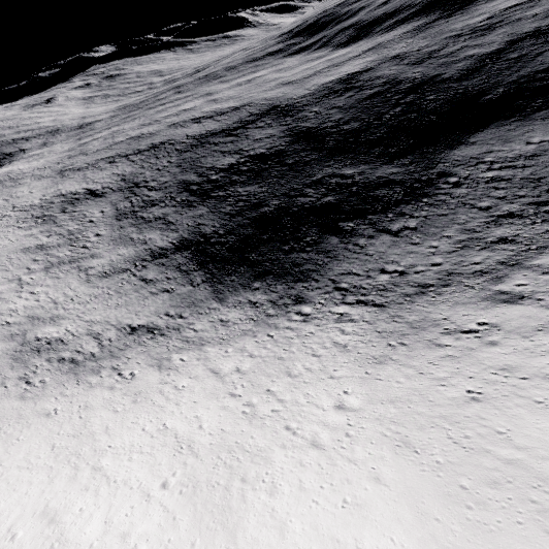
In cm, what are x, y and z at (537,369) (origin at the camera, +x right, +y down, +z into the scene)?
(1462, 529, 1806)

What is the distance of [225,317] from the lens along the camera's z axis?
35054 mm

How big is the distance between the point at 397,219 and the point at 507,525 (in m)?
29.1

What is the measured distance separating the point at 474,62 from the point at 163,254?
58097mm

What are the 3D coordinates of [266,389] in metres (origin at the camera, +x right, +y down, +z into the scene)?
(-0.54, 8.42, 24.39)

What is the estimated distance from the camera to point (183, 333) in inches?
1350

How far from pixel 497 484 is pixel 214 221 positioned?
140 feet

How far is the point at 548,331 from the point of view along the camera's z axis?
64.7 ft

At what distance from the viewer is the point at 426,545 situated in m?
12.4

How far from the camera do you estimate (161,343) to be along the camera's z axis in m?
33.4

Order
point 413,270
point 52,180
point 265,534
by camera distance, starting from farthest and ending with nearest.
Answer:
point 52,180 > point 413,270 > point 265,534

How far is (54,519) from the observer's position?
1794 centimetres

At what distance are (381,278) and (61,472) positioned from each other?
28337 mm

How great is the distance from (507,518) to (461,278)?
1809cm

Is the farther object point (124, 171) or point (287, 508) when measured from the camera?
point (124, 171)

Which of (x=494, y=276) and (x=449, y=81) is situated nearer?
(x=494, y=276)

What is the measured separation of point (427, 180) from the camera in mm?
39069

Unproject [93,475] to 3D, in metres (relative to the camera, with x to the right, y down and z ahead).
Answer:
(-11.00, 12.20, 20.57)

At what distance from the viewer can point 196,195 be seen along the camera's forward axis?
54.7m

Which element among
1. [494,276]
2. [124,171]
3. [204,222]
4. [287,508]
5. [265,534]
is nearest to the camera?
[265,534]

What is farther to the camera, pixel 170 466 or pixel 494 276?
pixel 494 276

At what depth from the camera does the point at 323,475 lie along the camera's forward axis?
16.6m

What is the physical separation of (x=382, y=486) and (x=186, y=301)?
92.4 ft
